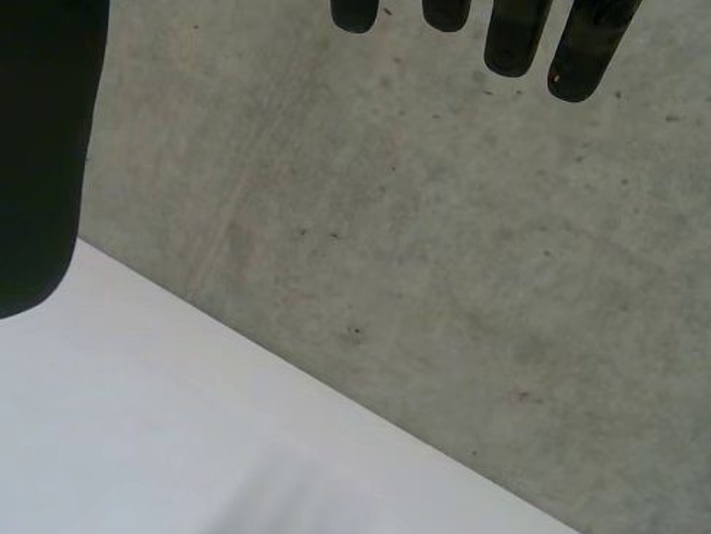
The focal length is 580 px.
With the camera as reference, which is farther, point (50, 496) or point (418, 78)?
point (418, 78)

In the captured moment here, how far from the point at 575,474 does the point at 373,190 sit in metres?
0.397

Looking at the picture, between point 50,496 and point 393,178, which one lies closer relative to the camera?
point 50,496

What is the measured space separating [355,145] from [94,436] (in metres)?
0.412

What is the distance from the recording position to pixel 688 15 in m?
0.582

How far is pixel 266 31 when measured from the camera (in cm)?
67.2

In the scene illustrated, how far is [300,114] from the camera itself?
67.8 centimetres

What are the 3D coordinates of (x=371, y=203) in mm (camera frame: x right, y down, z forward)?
(19, -75, 676)

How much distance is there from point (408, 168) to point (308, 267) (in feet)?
0.554

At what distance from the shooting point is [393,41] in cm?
64.4

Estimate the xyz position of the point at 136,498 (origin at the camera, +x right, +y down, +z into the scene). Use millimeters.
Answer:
(-149, 157, 394)

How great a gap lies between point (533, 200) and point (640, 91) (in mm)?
156

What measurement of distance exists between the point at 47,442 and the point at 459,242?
1.478 feet

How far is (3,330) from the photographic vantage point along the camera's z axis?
48.9 cm

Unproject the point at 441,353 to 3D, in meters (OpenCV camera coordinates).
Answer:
(0.100, 0.101, 0.684)

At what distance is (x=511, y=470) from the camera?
68.7 cm

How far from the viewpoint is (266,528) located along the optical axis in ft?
1.416

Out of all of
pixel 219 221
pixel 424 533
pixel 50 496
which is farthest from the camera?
pixel 219 221

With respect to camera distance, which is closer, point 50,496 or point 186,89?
point 50,496

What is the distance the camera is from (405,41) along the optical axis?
64.1 centimetres

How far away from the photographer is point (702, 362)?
0.629 metres

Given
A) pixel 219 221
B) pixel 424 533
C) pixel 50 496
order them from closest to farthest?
pixel 50 496, pixel 424 533, pixel 219 221

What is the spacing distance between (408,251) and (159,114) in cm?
36.0
